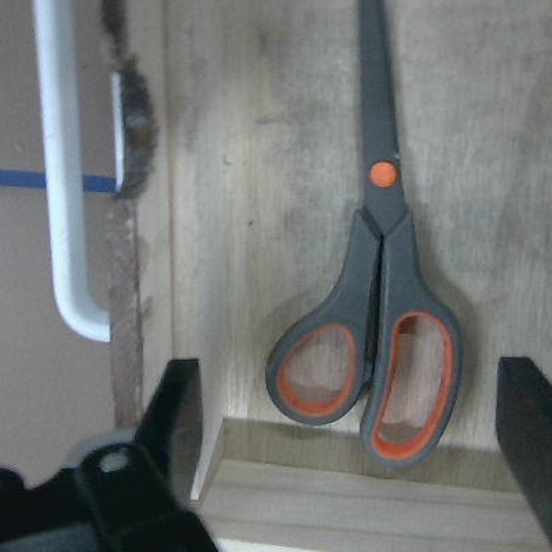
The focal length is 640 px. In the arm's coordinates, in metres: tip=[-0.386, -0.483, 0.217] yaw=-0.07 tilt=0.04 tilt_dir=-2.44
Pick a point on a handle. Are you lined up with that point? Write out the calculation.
Handle: pixel (319, 363)
Spot straight below the gripper: (346, 250)
Gap right in the image: about -0.012 m
Gap up in the image: about -0.054 m
Image right, in the arm's axes = (cos(yaw), sin(yaw)) = (cos(-0.07), sin(-0.07)) = (0.998, -0.070)
Image up, in the arm's axes = (-sin(yaw), cos(yaw)) = (0.070, 0.998)
Move = gap right * image right + gap up * image up = -0.012 * (0.998, -0.070) + (-0.054) * (0.070, 0.998) = (-0.016, -0.053) m
New position = tip + move = (-0.386, -0.483) + (-0.016, -0.053) = (-0.402, -0.536) m
Distance to move = sqrt((-0.016)^2 + (-0.053)^2) = 0.055 m
Lined up (within 0.02 m)? 0.055 >= 0.02, so no
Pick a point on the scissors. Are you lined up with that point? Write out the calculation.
Scissors: pixel (381, 326)
Spot straight below the gripper: (346, 250)
Gap right in the image: about 0.014 m
Gap up in the image: about -0.030 m
Image right, in the arm's axes = (cos(yaw), sin(yaw)) = (cos(-0.07), sin(-0.07)) = (0.998, -0.070)
Image up, in the arm's axes = (-sin(yaw), cos(yaw)) = (0.070, 0.998)
Move = gap right * image right + gap up * image up = 0.014 * (0.998, -0.070) + (-0.030) * (0.070, 0.998) = (0.012, -0.031) m
New position = tip + move = (-0.386, -0.483) + (0.012, -0.031) = (-0.374, -0.514) m
Distance to move = sqrt(0.012^2 + (-0.031)^2) = 0.033 m
Lined up (within 0.02 m)? 0.033 >= 0.02, so no
